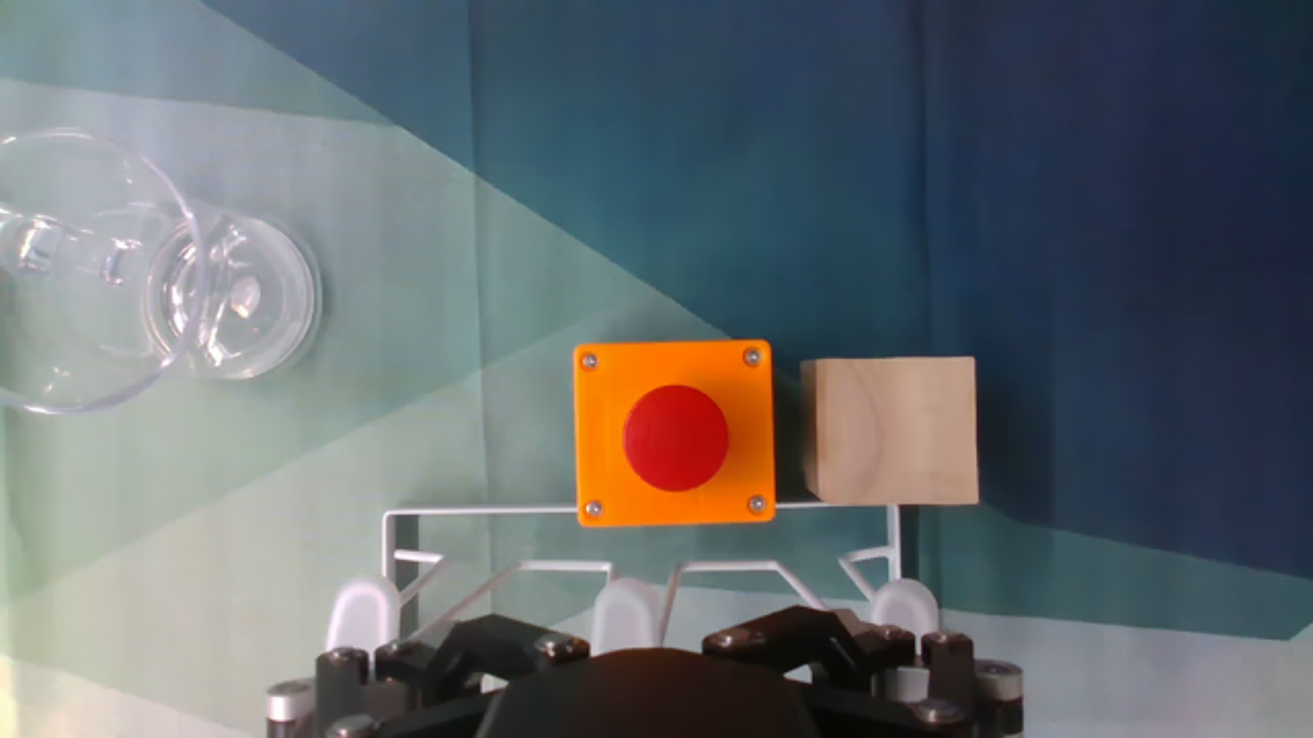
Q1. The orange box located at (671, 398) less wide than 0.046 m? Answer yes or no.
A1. No

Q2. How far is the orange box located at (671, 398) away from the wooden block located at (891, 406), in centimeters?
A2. 9.4 cm

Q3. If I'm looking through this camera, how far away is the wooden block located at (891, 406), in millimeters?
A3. 373 mm

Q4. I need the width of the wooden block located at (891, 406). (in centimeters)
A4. 6.7 cm

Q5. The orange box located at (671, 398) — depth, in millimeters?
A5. 343 mm

